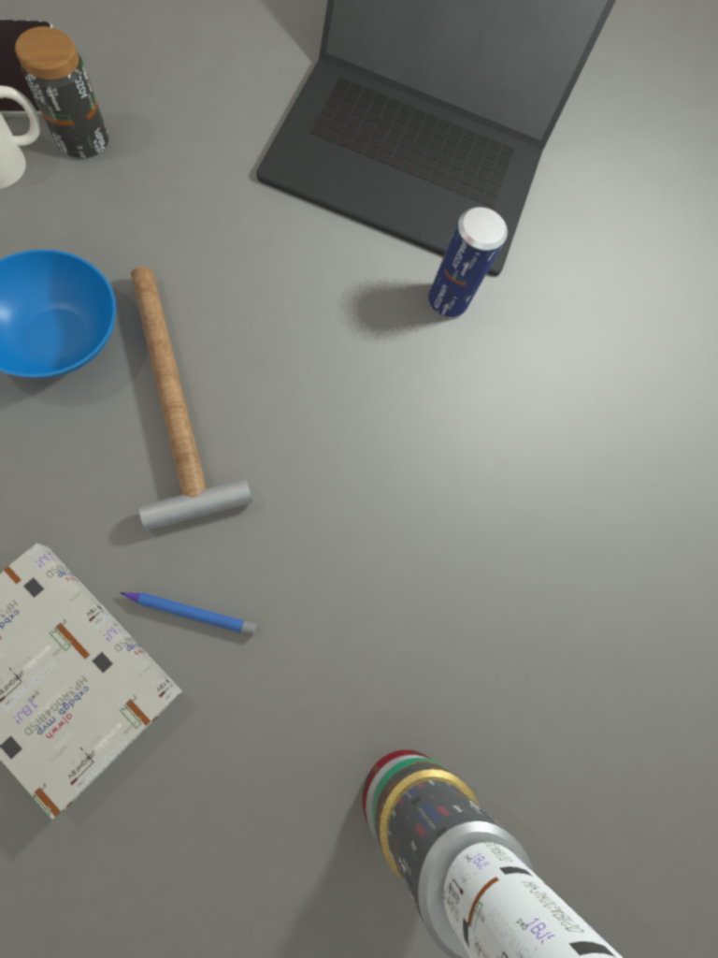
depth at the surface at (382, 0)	696 mm.
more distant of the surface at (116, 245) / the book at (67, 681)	The surface at (116, 245).
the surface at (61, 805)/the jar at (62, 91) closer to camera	The surface at (61, 805).
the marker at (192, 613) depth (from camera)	539 mm.
